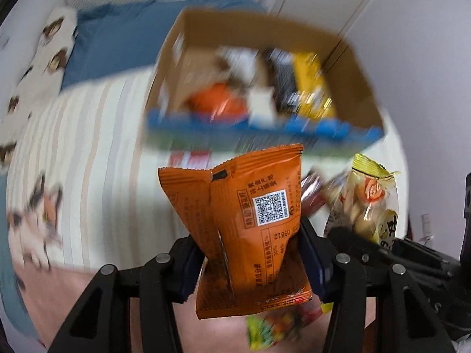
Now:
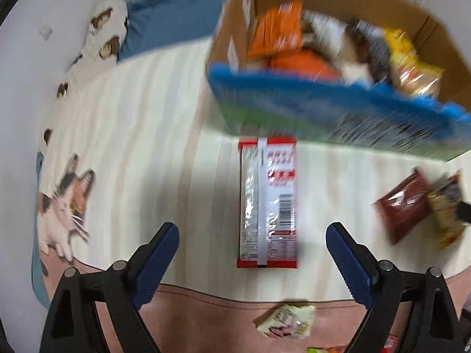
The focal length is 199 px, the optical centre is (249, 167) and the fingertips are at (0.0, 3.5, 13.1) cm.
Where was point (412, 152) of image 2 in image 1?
[310, 153]
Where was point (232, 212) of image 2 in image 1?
[167, 218]
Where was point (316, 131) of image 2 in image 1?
[225, 145]
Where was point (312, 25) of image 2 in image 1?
[228, 62]
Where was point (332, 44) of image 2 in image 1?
[244, 76]
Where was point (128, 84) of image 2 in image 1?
[81, 112]
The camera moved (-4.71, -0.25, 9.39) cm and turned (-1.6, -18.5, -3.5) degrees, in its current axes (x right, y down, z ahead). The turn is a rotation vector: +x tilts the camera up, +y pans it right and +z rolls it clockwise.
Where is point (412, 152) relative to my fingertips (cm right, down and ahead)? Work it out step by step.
Match in image 1: (310, 153)
Lens distortion: too large to triangulate
Depth: about 17.6 cm
Right of the camera: about 19.1 cm
Down from the camera: about -1.8 cm
Offset = (right, down, depth) - fingertips = (19.1, -1.8, 17.6) - (0.0, 3.5, 13.1) = (19.1, -5.3, 4.5) cm
Would closing now pinch that exact spot? no
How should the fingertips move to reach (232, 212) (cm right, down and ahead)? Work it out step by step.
Match in image 1: (167, 218)
Lens distortion: too large to triangulate
Depth: about 19.1 cm
Right of the camera = (x - centre x) * depth / focal length = (232 - 249) * 19.1 / 199 = -1.6 cm
Down from the camera = (y - centre y) * depth / focal length = (212 - 167) * 19.1 / 199 = 4.3 cm
Offset = (right, down, depth) - fingertips = (-1.6, 4.3, 19.1) - (0.0, 3.5, 13.1) = (-1.6, 0.8, 6.0) cm
Would closing now pinch that exact spot? no
